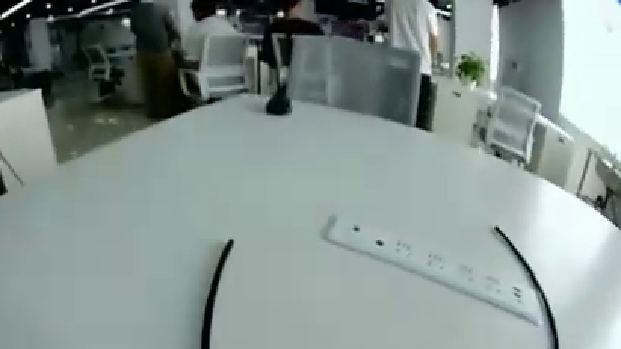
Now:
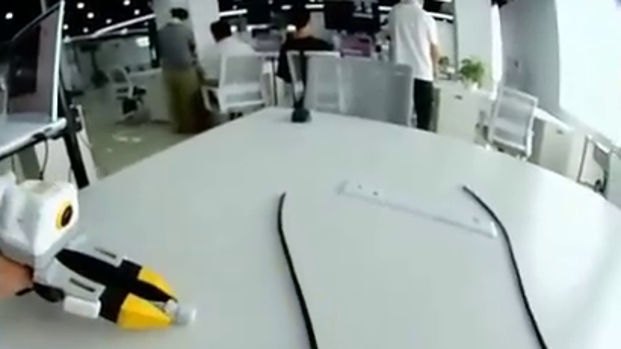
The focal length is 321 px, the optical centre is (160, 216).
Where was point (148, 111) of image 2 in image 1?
[125, 93]
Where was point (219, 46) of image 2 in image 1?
[201, 26]
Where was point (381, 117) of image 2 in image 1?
[375, 111]
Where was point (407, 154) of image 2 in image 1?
[415, 169]
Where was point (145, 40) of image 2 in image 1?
[128, 20]
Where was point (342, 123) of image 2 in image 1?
[329, 117]
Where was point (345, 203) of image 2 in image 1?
[327, 258]
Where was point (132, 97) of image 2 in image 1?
[109, 79]
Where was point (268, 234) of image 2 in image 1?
[183, 326]
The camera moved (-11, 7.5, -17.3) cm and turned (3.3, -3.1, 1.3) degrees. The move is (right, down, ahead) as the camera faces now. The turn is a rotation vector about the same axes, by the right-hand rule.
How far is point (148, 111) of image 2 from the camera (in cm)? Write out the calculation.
Match in image 1: (125, 93)
Lens distortion: too large to triangulate
Estimated depth: about 444.4 cm
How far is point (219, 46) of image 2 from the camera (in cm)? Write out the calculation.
Match in image 1: (201, 26)
Lens distortion: too large to triangulate
Estimated depth: about 255.5 cm
